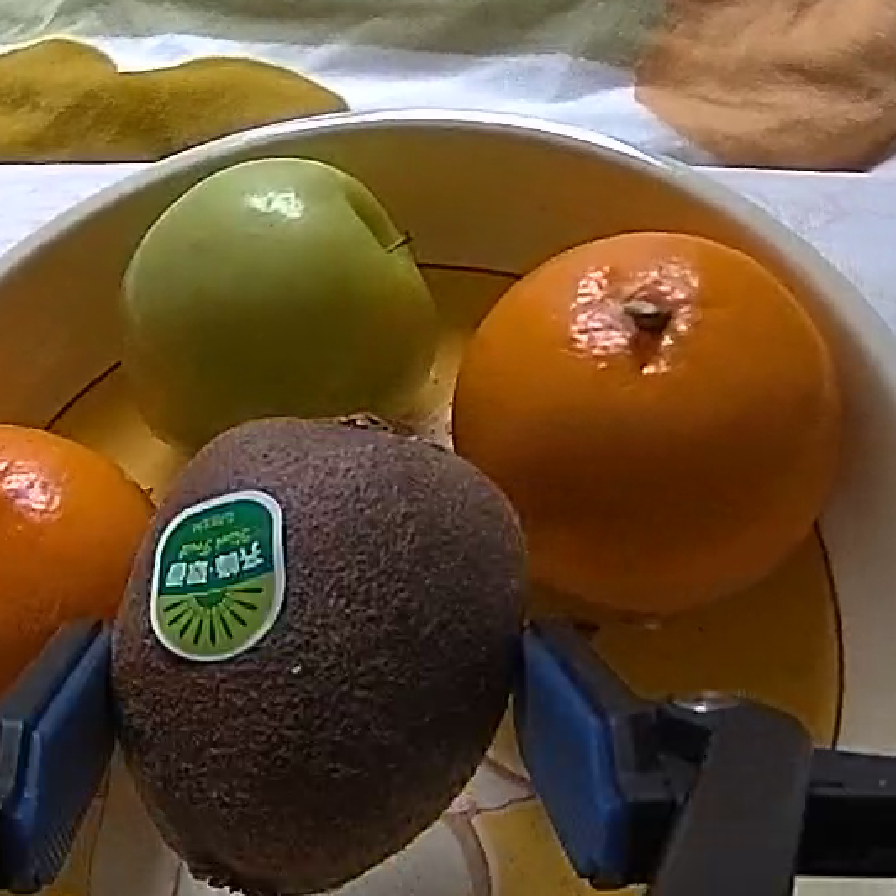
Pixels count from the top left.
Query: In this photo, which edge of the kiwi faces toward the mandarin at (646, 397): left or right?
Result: right
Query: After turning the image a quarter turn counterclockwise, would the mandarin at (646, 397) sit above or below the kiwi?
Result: above
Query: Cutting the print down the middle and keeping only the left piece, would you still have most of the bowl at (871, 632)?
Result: no
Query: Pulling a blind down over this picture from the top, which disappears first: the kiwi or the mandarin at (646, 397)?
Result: the mandarin
